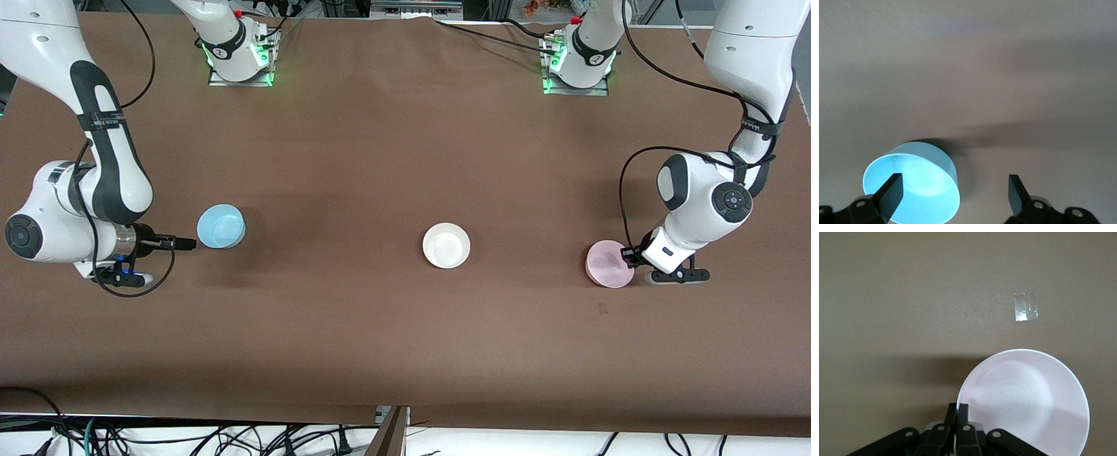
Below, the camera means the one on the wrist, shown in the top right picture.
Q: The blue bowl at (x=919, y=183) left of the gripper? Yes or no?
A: yes
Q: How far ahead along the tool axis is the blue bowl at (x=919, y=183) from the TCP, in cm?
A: Along where the gripper points, the separation between its tips and the blue bowl at (x=919, y=183) is 9.3 centimeters.
